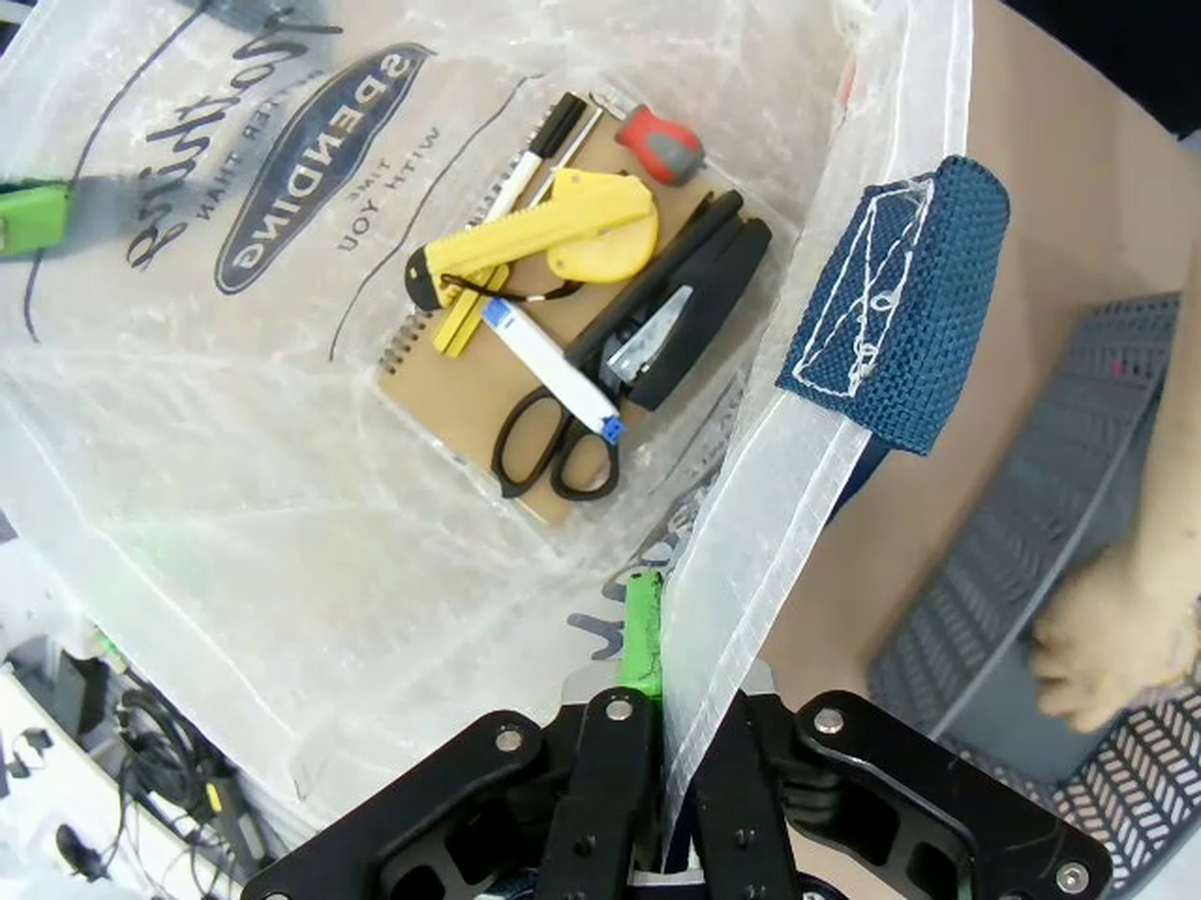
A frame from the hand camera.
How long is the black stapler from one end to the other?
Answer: 7.8 centimeters
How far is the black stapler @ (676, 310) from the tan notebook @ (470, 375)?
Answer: 9.3 centimeters
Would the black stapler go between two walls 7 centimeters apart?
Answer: Yes
